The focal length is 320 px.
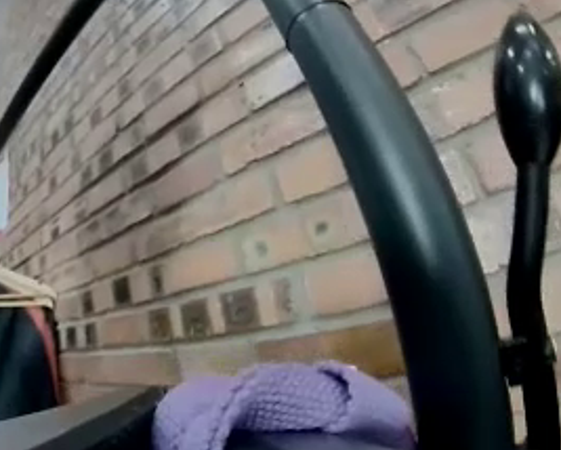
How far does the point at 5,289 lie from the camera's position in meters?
0.503

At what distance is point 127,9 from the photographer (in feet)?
1.888

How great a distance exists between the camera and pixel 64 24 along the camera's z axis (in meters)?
0.235

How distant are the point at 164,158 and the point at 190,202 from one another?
0.301 feet

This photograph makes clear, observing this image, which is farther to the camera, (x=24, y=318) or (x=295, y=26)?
(x=24, y=318)

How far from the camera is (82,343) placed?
503 millimetres

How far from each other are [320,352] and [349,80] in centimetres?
28.7

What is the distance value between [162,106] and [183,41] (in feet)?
0.395

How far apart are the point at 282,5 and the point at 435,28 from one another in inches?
11.16

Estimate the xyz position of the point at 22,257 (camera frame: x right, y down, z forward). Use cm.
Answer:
(-70.3, 9.5, 68.1)

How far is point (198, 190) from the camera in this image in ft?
1.380

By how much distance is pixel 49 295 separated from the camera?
1.818ft

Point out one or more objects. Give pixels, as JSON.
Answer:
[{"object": "knobbed peg", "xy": [526, 89]}]

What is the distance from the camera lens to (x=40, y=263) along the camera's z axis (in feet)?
2.026

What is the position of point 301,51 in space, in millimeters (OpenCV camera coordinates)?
(10, -60, 108)

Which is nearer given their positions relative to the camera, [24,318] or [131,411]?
[131,411]

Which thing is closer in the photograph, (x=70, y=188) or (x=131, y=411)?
(x=131, y=411)

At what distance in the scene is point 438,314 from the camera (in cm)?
7.9
